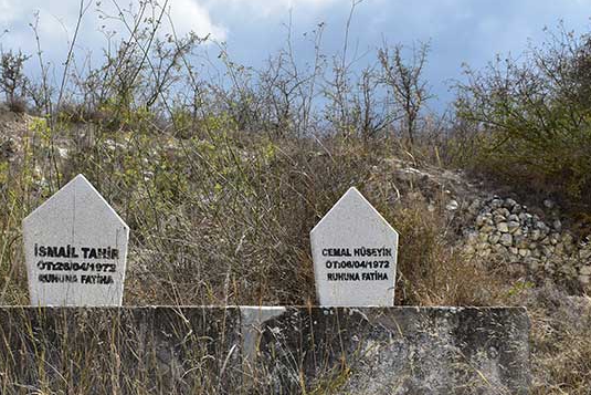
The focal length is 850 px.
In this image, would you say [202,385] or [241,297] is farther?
[241,297]

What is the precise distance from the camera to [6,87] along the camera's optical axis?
18.3 feet

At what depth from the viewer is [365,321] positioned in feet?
14.2

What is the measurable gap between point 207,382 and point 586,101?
374 inches

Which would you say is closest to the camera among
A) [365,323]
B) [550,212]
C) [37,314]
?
[37,314]

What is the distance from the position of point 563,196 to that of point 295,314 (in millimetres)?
8033

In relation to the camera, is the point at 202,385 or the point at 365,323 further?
the point at 365,323

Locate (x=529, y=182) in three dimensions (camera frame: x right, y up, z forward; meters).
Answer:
(3.02, 0.19, 11.54)

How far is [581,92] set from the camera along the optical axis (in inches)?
441

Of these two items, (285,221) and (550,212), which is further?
(550,212)

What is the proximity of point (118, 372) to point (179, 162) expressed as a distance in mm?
2965

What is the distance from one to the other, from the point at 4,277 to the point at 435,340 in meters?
2.37

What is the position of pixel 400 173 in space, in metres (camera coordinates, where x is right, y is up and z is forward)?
(1.05, 0.24, 8.83)

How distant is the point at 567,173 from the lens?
11487 mm

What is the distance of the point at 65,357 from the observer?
3188mm

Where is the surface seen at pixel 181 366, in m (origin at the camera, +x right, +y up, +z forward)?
(-0.46, -0.69, 3.40)

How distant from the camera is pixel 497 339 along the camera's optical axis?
181 inches

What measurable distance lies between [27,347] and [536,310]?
4.39 metres

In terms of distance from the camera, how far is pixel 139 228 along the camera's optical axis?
5.13 meters

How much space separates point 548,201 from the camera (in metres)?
11.3

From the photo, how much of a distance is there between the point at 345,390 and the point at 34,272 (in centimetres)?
156

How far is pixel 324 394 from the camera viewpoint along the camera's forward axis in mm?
3696

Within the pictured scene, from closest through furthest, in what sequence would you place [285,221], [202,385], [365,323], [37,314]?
[202,385]
[37,314]
[365,323]
[285,221]
